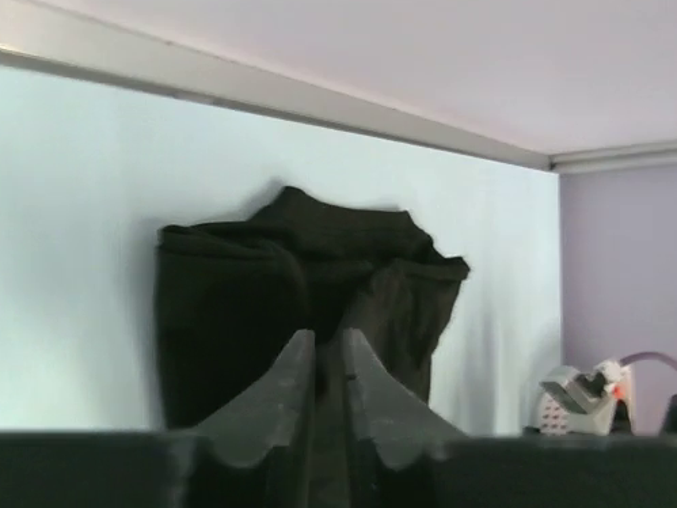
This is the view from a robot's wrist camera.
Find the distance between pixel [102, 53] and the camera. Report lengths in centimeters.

22.1

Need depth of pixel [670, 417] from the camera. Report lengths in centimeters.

45.2

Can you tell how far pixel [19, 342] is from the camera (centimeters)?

19.1

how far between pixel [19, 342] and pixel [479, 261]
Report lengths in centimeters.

42.7

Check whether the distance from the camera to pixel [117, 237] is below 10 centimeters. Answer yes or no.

no

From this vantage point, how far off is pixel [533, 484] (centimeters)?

3.2

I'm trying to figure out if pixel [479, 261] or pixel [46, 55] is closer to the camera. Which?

pixel [46, 55]

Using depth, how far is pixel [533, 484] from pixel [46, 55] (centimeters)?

22.9

